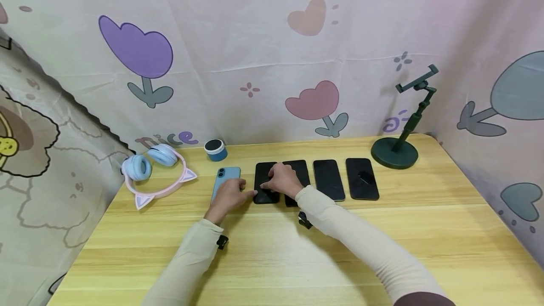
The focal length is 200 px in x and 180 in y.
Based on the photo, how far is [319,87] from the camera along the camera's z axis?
0.52 meters

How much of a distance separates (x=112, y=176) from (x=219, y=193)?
0.37 metres

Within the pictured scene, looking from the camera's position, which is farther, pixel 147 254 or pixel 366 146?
pixel 366 146

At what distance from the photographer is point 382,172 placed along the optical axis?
0.56 metres

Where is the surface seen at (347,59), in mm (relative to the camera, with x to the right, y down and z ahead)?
(168, -246, 471)

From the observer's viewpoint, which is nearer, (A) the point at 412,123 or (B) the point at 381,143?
(A) the point at 412,123

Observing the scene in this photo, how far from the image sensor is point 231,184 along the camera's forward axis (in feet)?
1.56

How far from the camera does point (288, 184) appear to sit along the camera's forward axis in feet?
1.44

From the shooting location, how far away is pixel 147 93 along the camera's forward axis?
51.8cm

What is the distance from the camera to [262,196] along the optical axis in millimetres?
547

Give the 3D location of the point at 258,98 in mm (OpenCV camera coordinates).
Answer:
(-54, -165, 549)

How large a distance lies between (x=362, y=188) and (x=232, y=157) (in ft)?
2.28

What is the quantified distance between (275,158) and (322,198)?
25.7cm

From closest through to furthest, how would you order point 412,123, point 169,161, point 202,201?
point 412,123 < point 202,201 < point 169,161

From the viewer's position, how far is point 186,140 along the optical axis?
2.200ft

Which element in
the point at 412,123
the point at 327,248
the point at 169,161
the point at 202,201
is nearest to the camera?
the point at 327,248

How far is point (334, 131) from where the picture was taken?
657mm

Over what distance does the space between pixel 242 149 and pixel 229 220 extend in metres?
0.27

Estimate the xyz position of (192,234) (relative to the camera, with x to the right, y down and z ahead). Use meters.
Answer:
(-0.159, 0.173, 0.369)

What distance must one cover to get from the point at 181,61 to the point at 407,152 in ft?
2.15

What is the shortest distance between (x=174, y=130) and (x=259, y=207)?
0.39 metres

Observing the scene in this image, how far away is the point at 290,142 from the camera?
26.81 inches

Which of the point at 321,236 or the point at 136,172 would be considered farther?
the point at 136,172
